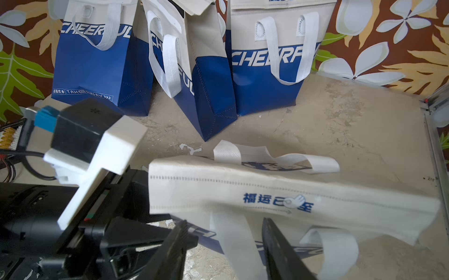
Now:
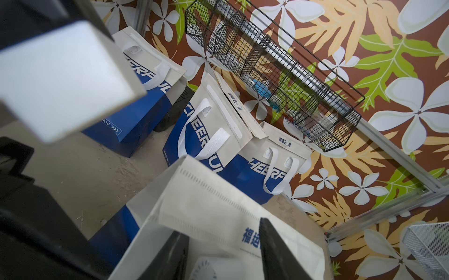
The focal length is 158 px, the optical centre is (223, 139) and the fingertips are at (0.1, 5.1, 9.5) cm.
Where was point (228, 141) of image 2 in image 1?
[178, 45]
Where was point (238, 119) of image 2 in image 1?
[173, 9]
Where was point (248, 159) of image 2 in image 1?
[230, 56]
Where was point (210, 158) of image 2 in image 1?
[181, 76]
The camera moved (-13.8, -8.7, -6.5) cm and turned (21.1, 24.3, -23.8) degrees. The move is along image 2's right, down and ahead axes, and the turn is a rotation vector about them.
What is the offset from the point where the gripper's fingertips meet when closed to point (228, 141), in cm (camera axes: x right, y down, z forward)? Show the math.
In image 1: (178, 45)
Lens distortion: small
Corrected for the turn = (178, 45) rotated by (-21.1, -24.3, 23.8) degrees = (142, 79)
Disparity in x = 142 - 228 = -86 px
Pixels from centre = 142 - 223 = -81 px
Depth = (focal length · move right - pixels from centre · move ahead) / disparity = (158 · (-13.8) - (-81) · (-6.5)) / (-86) = (-2180.4 - 526.5) / (-86) = -2706.9 / (-86) = 31.5 cm
Right of the camera = (x - centre x) · depth / focal length = (228 - 223) · 31.5 / 158 = 1.0 cm
Down from the camera = (y - centre y) · depth / focal length = (141 - 139) · 31.5 / 158 = 0.4 cm
Offset = (right, down, depth) - fingertips = (1.0, 0.4, 31.5) - (0.1, 5.1, 9.5) = (0.9, -4.7, 22.0) cm
Would closing now pinch that exact spot? no
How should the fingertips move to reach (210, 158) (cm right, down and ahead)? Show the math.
In image 1: (181, 76)
Lens distortion: small
Corrected for the turn = (181, 76) rotated by (-21.1, -24.3, 23.8) degrees = (128, 104)
Disparity in x = 128 - 210 = -82 px
Pixels from centre = 128 - 223 = -95 px
Depth = (focal length · move right - pixels from centre · move ahead) / disparity = (158 · (-13.8) - (-95) · (-6.5)) / (-82) = (-2180.4 - 617.5) / (-82) = -2797.9 / (-82) = 34.1 cm
Right of the camera ≈ -2.8 cm
Down from the camera ≈ 3.8 cm
Offset = (right, down, depth) - fingertips = (-2.8, 3.8, 34.1) - (0.1, 5.1, 9.5) = (-2.9, -1.3, 24.6) cm
Would closing now pinch that exact spot? no
